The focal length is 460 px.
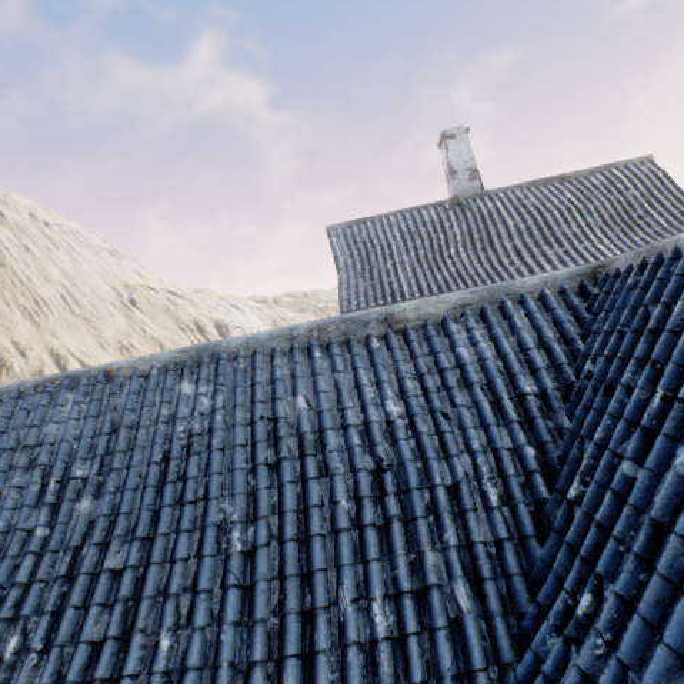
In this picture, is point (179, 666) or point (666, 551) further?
point (179, 666)

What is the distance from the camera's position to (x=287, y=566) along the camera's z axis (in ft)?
10.9

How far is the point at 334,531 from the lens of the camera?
134 inches

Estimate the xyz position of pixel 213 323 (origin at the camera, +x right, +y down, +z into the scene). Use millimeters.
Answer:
(-21030, -3248, 73674)

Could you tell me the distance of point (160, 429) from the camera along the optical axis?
13.6 feet

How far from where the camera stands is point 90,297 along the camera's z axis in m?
67.8

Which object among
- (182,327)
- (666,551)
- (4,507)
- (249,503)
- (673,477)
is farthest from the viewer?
(182,327)

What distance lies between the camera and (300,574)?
10.9 ft

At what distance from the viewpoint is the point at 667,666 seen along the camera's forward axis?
6.47 feet

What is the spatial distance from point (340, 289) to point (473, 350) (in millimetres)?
8674

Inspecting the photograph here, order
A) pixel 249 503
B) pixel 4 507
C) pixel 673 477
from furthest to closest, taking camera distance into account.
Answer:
pixel 4 507 > pixel 249 503 > pixel 673 477

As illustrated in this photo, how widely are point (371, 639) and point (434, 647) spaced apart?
1.24 feet

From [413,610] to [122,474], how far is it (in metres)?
2.59

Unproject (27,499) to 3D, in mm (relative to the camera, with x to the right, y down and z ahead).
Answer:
(-2700, 1331, 3957)

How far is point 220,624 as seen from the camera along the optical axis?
127 inches

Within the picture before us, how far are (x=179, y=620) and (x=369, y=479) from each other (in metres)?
1.62

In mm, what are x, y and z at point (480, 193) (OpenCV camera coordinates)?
(4364, -4738, 14254)

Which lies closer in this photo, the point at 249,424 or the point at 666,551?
the point at 666,551

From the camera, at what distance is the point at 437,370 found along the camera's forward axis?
4.09m

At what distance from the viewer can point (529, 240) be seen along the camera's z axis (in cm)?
1285

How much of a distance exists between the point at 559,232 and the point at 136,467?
1254cm

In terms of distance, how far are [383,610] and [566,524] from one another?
4.20ft

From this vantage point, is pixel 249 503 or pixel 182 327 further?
pixel 182 327
